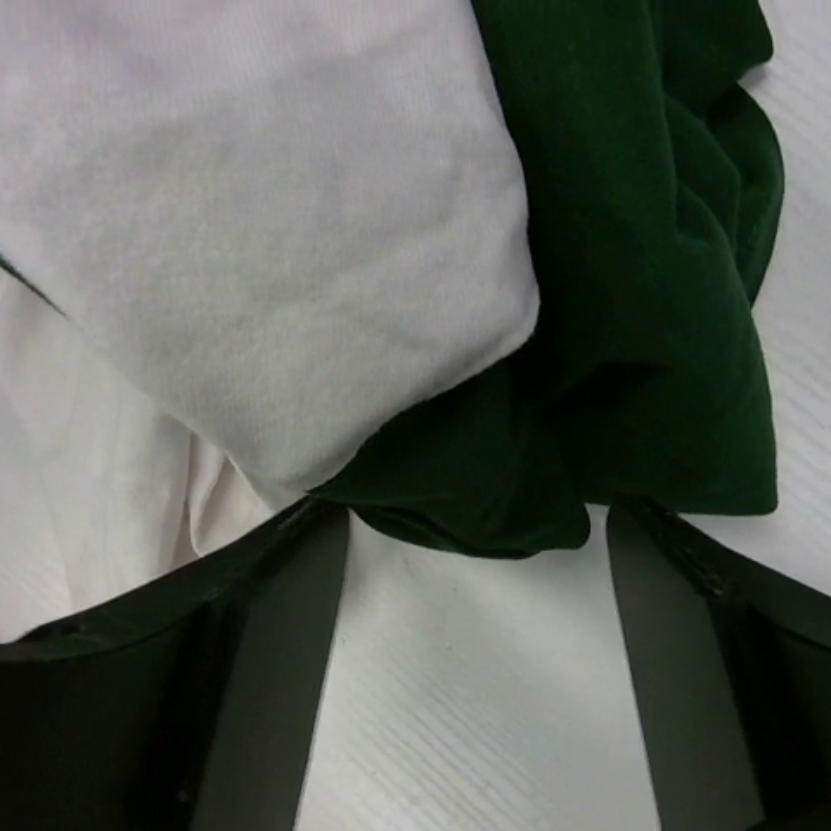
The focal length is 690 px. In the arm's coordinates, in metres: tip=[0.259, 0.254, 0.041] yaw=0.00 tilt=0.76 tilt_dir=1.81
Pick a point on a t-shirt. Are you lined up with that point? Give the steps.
T-shirt: pixel (620, 329)
Where the gripper would land if lowered vertically: (475, 508)
Gap right in the picture ≈ 0.031 m
Gap up in the picture ≈ 0.038 m
Picture right, in the arm's axes = (cos(yaw), sin(yaw)) = (cos(0.00), sin(0.00)) = (1.000, 0.000)
Picture up, in the arm's axes = (-sin(yaw), cos(yaw)) = (0.000, 1.000)
Move = gap right * picture right + gap up * picture up = 0.031 * (1.000, 0.000) + 0.038 * (0.000, 1.000) = (0.031, 0.038) m
New position = tip + move = (0.259, 0.254) + (0.031, 0.038) = (0.290, 0.292) m
Length of the move = sqrt(0.031^2 + 0.038^2) = 0.049 m
Lined up (within 0.02 m)? 0.049 >= 0.02, so no
